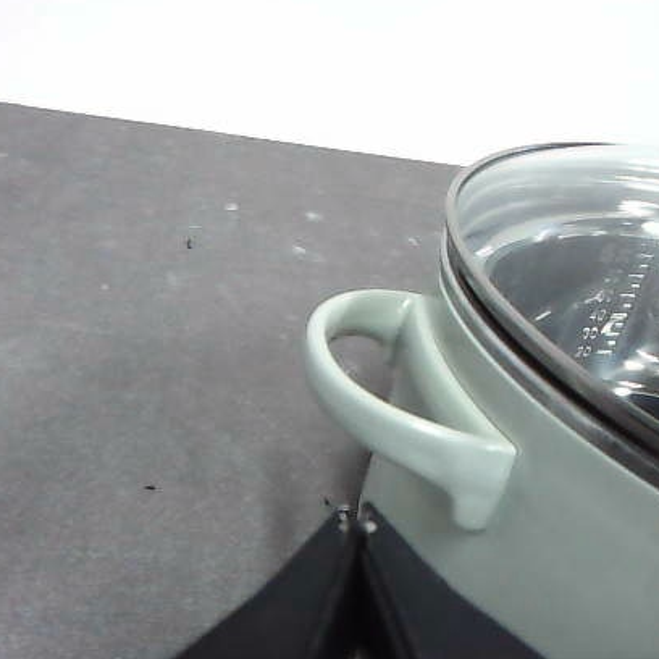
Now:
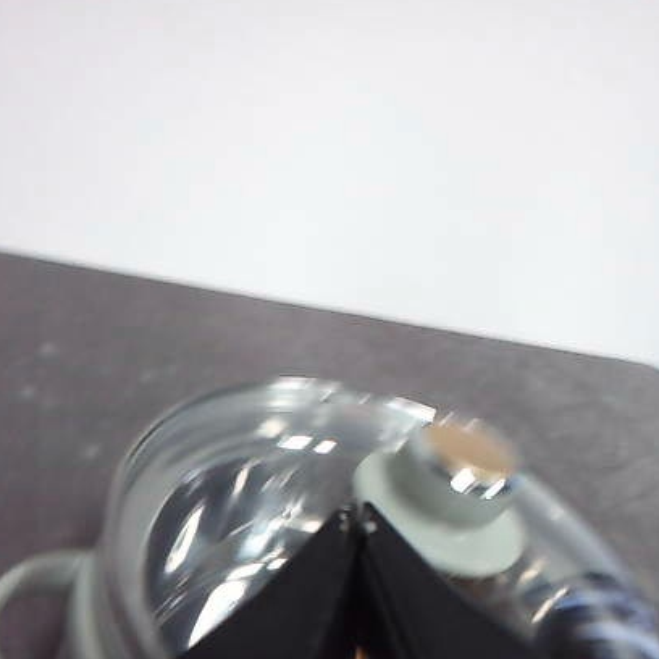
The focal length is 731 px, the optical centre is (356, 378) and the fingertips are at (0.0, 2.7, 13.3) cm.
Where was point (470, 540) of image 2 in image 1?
out of view
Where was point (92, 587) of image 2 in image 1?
[437, 320]
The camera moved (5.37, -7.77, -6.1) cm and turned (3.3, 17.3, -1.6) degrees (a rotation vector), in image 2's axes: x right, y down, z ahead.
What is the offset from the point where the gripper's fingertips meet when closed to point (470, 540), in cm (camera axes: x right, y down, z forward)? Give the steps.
Same point in image 1: out of view, so can't triangulate
Depth ≈ 26.3 cm
Right of the camera = (x - centre x) · depth / focal length = (470 - 356) · 26.3 / 731 = 4.1 cm
Down from the camera = (y - centre y) · depth / focal length = (540 - 378) · 26.3 / 731 = 5.8 cm
Offset = (right, down, depth) - fingertips = (4.1, 5.8, 26.3) - (0.0, 2.7, 13.3) = (4.1, 3.1, 13.0) cm
Would closing now pinch that exact spot? no
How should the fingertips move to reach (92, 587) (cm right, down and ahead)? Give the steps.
Same point in image 1: (437, 320)
Lens distortion: small
With the camera's turn undone = (437, 320) rotated by (-3.3, -17.3, 1.6) degrees = (215, 361)
Parallax in y = 361 - 587 = -226 px
Pixels from centre = 361 - 378 = -17 px
Depth = (focal length · move down - pixels from centre · move ahead) / parallax = (731 · (-7.77) - (-17) · (-6.1)) / (-226) = (-5679.87 - 103.7) / (-226) = -5783.57 / (-226) = 25.6 cm
Right of the camera ≈ -9.1 cm
Down from the camera ≈ 7.2 cm
Offset = (right, down, depth) - fingertips = (-9.1, 7.2, 25.6) - (0.0, 2.7, 13.3) = (-9.1, 4.5, 12.3) cm
Would closing now pinch that exact spot? no
